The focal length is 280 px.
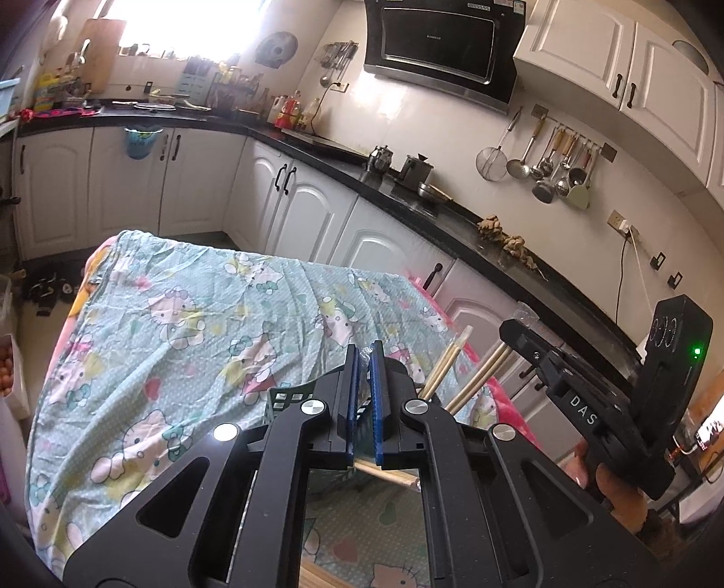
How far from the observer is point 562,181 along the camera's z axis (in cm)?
88.1

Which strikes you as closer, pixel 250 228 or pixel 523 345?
pixel 523 345

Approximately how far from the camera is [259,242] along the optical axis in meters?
1.305

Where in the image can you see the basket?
[290, 398]

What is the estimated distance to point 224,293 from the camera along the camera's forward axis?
0.434 metres

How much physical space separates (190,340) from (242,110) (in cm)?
156.5

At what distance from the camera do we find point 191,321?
13.96 inches

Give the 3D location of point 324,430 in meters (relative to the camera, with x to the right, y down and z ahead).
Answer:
(-0.011, 0.042, 0.074)

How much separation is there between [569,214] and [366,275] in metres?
0.947

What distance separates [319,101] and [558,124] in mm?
1408

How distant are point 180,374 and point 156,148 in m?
1.173

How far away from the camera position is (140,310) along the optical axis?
320mm

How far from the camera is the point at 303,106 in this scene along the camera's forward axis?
1.556 m

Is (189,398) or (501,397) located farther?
(501,397)

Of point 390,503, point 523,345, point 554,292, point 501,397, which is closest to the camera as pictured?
point 523,345

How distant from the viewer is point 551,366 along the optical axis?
0.138 metres

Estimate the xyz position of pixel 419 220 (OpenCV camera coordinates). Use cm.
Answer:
(16.3, -19.4, 76.7)

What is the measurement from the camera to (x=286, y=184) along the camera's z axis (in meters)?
1.084
